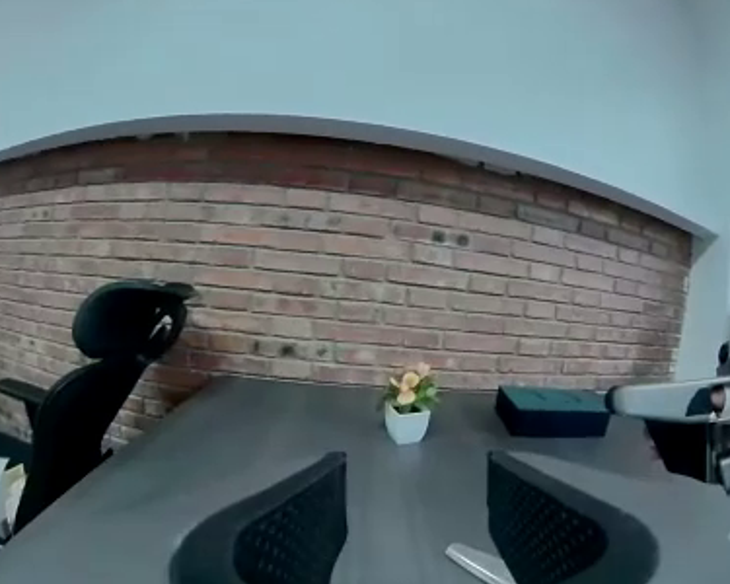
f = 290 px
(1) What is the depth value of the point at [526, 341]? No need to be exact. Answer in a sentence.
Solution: The distance between the lens and the point at [526, 341] is 31 in.
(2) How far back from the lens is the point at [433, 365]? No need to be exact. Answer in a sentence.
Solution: Relative to the camera, the point at [433, 365] sits at a depth of 32 in.
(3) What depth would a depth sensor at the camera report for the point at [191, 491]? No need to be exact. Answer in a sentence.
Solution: The point at [191, 491] lies at roughly 13 in from the camera.
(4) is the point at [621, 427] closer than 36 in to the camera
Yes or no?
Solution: Yes.
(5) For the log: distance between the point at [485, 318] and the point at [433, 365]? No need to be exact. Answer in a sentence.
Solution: The distance separating the point at [485, 318] and the point at [433, 365] is roughly 8 in.
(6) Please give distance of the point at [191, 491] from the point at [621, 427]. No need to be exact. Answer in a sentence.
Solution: A string stretched from the point at [191, 491] to the point at [621, 427] would measure 36 in.
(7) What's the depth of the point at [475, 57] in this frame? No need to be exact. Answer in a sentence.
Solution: The point at [475, 57] has a depth from the camera of 25 in.
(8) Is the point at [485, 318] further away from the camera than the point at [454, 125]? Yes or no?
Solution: Yes.
